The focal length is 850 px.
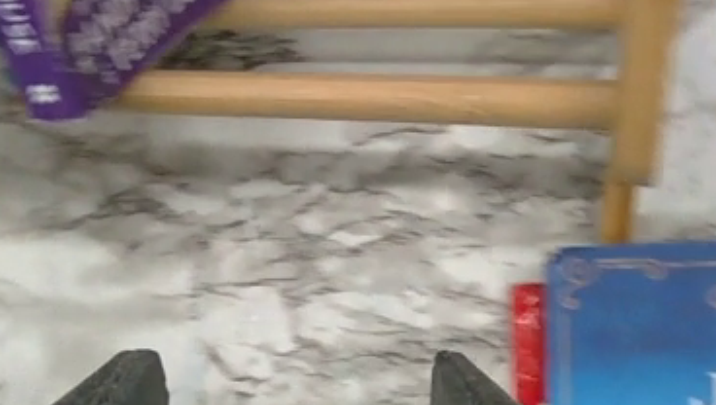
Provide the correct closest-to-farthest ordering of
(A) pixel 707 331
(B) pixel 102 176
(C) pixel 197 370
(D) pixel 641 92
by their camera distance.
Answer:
(D) pixel 641 92, (A) pixel 707 331, (C) pixel 197 370, (B) pixel 102 176

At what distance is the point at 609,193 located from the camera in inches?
11.87

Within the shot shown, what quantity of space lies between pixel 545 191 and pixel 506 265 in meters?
0.033

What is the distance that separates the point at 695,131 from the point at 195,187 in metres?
0.208

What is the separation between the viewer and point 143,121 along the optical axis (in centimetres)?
38.9

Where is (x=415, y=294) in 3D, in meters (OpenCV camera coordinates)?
(0.023, 0.038, 0.345)

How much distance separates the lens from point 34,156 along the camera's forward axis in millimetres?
400

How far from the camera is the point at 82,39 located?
259 mm

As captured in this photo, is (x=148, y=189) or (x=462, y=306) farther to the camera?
(x=148, y=189)

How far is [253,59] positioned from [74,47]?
0.131 meters

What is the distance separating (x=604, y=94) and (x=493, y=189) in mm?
102

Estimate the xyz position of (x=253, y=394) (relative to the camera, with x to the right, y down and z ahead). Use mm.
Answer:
(-45, 82, 353)

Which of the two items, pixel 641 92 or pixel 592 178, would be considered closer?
pixel 641 92

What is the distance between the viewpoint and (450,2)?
0.317 metres

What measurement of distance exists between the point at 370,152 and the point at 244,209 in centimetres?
6.1

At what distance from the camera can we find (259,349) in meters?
0.357

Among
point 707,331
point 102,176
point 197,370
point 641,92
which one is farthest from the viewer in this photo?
point 102,176

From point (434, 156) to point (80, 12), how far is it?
0.509 ft

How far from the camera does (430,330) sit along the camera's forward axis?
0.341m

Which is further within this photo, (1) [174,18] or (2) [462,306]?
(2) [462,306]

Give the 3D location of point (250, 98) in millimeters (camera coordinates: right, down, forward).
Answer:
(-35, -33, 277)

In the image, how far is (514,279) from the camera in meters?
0.337

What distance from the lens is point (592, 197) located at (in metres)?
0.335
